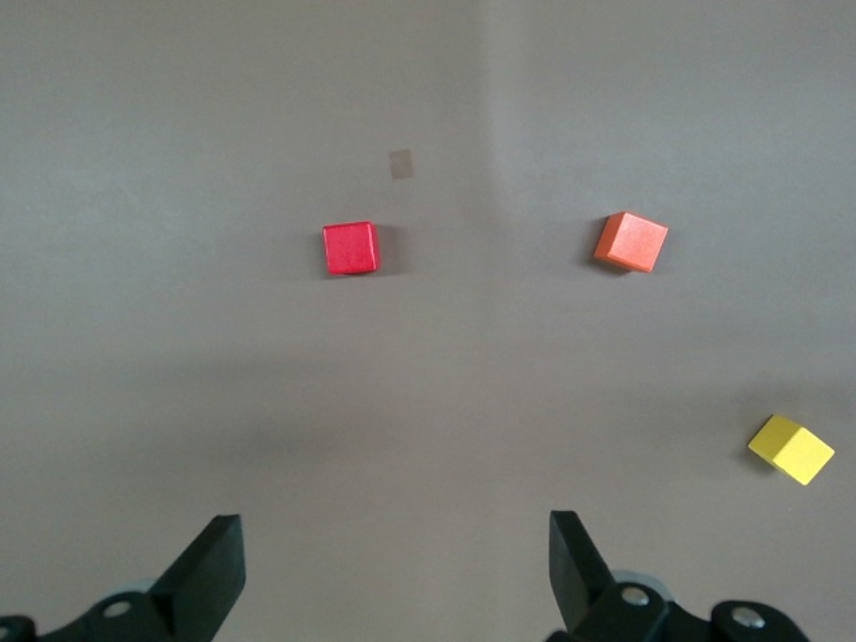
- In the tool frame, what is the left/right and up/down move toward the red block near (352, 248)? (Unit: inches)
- left: 2.8 in, up: 4.3 in
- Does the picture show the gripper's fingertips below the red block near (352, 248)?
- yes
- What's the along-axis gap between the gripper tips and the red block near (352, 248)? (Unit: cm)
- 37.3 cm
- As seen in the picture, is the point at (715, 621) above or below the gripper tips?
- below
